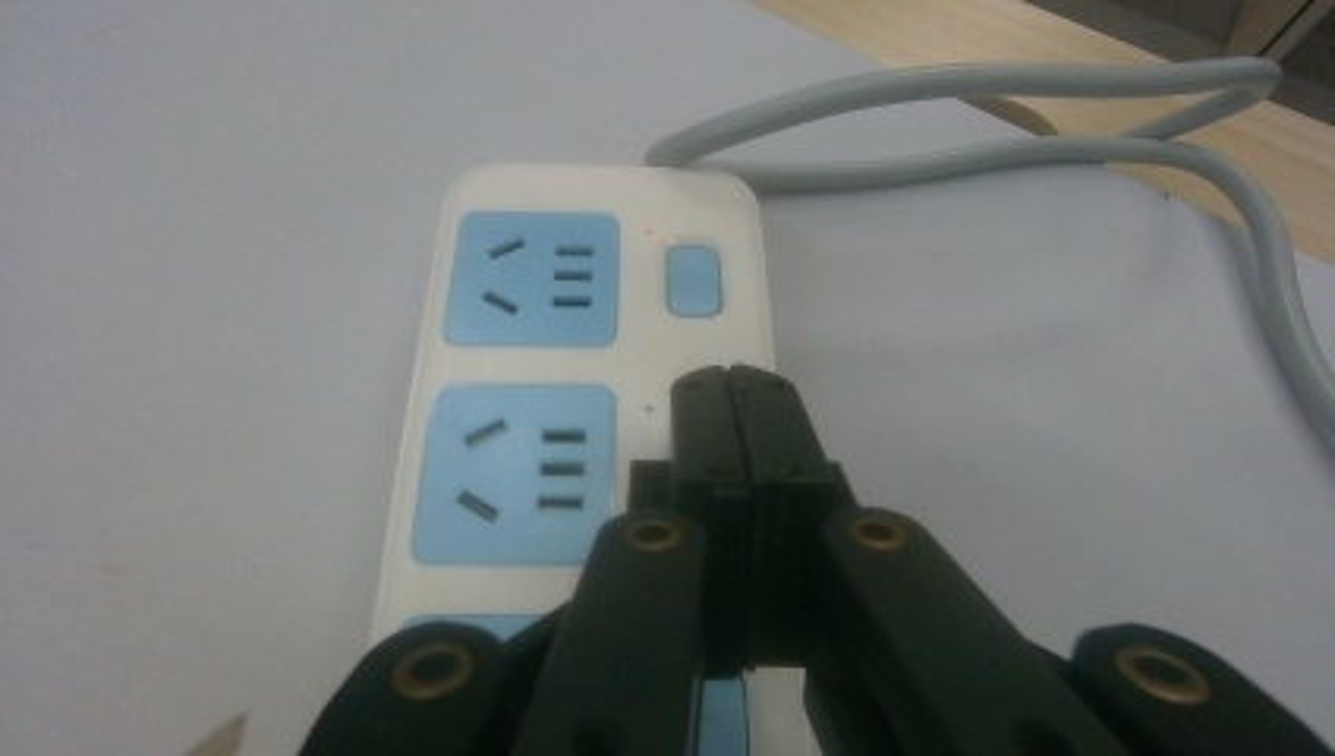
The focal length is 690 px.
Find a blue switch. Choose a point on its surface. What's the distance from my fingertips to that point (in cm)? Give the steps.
Where the fingertips would meet: at (720, 417), depth ~ 11.2 cm
Blue switch: at (694, 281), depth ~ 14.4 cm
Ahead = object depth - fingertip depth = 14.4 - 11.2 = 3.2 cm
Right of the fingertips ~ -0.3 cm
Down from the fingertips ~ -2.7 cm
Straight-line distance = sqrt(ahead**2 + right**2 + down**2) = sqrt(3.2**2 + (-0.3)**2 + (-2.7)**2) = 4.2 cm
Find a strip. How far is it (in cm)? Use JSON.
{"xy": [706, 354], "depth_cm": 13.6}
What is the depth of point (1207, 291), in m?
0.19
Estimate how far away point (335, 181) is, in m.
0.19
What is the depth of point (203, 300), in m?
0.17
